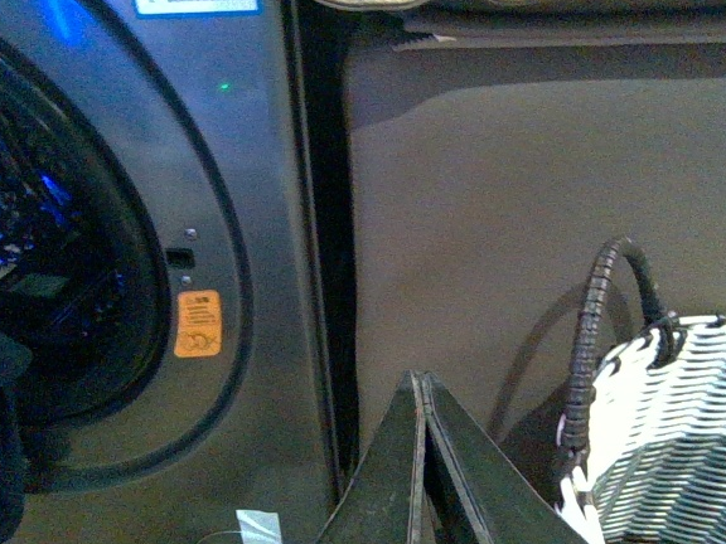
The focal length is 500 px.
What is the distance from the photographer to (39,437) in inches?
18.38

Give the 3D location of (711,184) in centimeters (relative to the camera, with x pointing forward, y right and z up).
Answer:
(29.9, 21.0, 5.3)

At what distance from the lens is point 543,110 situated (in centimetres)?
28.6

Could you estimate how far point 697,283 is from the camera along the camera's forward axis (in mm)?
334

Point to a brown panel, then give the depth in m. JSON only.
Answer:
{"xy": [490, 188], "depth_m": 0.313}

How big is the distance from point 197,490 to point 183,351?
0.168 meters

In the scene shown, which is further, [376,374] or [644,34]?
[376,374]

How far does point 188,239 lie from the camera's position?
335mm

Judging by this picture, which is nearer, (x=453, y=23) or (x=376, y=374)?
(x=453, y=23)

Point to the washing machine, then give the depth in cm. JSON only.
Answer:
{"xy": [250, 214], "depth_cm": 31.9}

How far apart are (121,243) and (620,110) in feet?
1.081

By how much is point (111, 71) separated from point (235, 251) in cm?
12.7

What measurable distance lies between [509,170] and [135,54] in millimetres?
224

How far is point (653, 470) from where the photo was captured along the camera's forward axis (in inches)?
16.48

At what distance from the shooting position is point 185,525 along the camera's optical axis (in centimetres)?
50.5

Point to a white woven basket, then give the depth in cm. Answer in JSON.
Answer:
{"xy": [679, 442], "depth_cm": 39.9}

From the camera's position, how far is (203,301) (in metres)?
0.361

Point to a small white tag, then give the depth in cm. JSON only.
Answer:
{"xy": [260, 528], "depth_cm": 49.4}

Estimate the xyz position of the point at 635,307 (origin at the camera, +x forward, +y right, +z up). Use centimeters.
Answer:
(34.8, 19.1, -2.5)

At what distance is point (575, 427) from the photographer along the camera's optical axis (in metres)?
0.227
